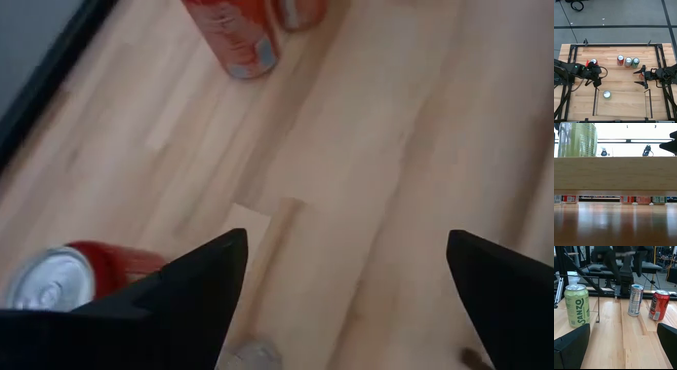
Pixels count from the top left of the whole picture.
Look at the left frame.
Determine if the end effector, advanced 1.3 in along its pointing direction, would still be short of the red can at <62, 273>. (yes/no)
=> yes
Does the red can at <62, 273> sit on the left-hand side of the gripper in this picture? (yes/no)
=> yes
